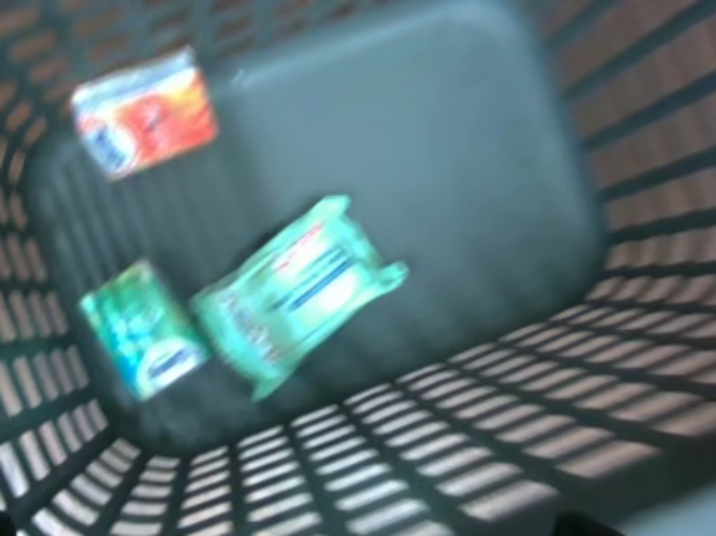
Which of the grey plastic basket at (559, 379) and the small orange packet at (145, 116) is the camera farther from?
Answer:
The small orange packet is further away.
